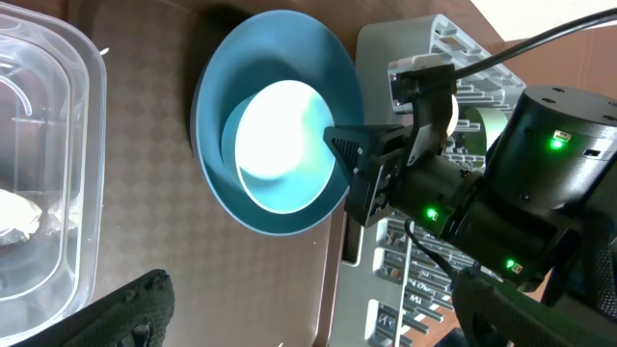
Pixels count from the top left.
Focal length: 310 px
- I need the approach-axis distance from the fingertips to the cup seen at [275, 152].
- 229 mm
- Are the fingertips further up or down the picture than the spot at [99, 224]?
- Down
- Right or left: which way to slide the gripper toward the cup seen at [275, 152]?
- Left
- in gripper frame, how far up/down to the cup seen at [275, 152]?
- Down: 50 mm
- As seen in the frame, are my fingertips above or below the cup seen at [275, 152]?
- Below
